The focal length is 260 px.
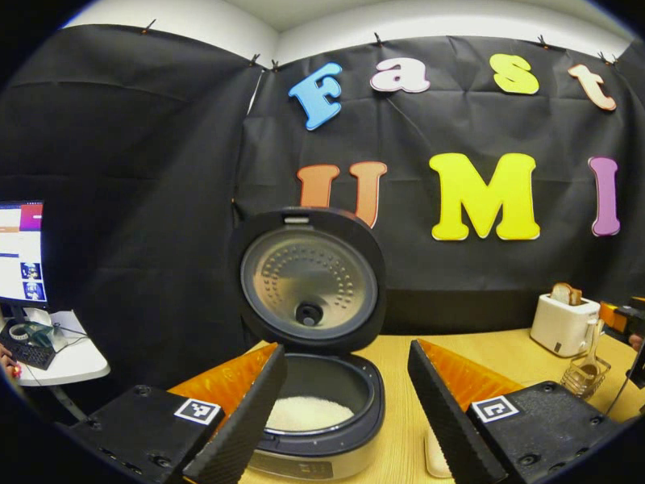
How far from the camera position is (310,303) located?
14.08 inches

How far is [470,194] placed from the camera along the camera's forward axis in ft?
2.118

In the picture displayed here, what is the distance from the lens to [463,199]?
658 millimetres

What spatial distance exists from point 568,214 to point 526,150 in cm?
25.9

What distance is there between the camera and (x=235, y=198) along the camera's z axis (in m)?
0.944

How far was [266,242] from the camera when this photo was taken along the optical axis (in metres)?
0.328

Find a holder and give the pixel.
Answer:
(585, 373)

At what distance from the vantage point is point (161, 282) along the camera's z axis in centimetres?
73.8

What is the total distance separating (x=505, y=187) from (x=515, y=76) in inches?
19.57

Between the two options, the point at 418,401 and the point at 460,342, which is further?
the point at 460,342

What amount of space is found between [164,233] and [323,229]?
70.7 centimetres

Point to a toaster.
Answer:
[563, 323]

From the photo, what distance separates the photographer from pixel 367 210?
0.789 m

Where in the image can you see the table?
[401,463]

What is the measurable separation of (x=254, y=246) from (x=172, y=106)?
0.838 metres

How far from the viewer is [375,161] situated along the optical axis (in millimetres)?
781

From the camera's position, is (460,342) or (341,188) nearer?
(460,342)

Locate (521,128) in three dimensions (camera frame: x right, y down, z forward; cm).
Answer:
(60.4, -40.5, 53.7)

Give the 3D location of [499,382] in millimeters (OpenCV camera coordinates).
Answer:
(70, 68, 71)

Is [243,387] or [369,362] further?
[369,362]

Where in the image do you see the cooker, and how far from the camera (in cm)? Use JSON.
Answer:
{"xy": [319, 390], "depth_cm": 35.7}
